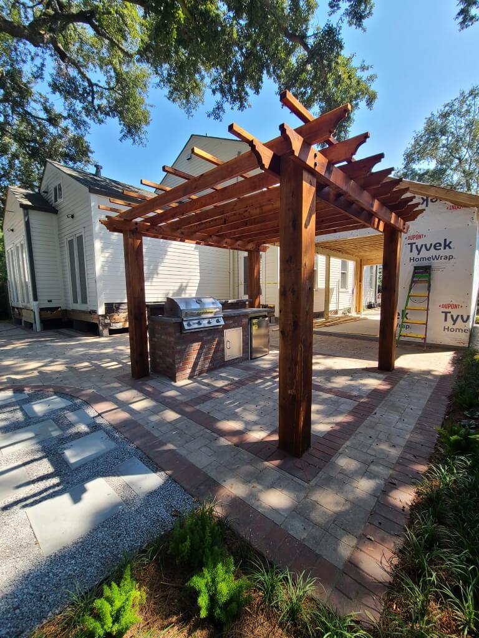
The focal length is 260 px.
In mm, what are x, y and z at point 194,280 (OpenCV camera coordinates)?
(-1896, -1657, 11086)

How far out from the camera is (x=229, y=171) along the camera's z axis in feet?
8.17

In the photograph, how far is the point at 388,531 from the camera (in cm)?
168

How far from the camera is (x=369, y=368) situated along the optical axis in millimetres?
5039

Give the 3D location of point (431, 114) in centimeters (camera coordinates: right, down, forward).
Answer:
(1316, -1402, 1784)

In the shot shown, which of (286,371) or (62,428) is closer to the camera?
(286,371)

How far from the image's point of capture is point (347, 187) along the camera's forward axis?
2.68 m

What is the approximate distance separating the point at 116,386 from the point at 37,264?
28.0 feet

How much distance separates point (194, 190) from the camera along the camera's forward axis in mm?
2979

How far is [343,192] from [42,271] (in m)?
11.3

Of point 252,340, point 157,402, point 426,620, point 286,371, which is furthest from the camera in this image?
point 252,340

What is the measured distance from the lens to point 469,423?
2742mm

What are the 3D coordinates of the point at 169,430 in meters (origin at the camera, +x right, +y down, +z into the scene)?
(-0.79, 1.26, 2.96)

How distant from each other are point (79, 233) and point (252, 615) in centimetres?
1044

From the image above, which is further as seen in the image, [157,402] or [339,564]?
[157,402]

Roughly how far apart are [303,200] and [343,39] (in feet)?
30.5

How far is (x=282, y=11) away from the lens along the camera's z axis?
728cm

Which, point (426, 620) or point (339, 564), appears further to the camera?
point (339, 564)

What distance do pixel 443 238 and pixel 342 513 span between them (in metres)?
6.79

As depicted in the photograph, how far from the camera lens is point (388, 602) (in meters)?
1.28

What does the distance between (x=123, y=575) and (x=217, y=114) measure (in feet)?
39.6

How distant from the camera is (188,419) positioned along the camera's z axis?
3182 mm

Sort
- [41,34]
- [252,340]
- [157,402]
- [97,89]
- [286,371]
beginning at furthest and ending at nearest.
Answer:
[97,89], [41,34], [252,340], [157,402], [286,371]
